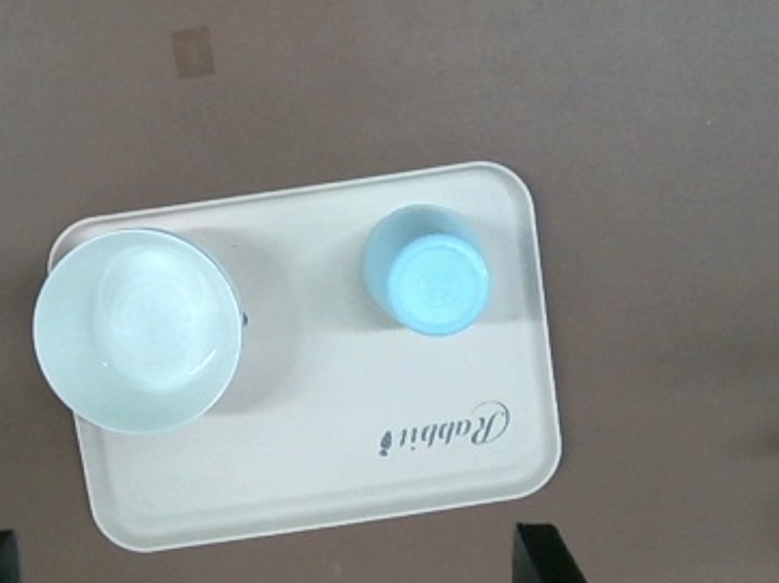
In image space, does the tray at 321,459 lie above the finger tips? yes
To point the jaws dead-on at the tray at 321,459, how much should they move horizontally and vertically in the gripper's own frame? right 0.009 meters, down 0.122 meters
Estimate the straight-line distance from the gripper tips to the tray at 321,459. roughly 0.389 meters
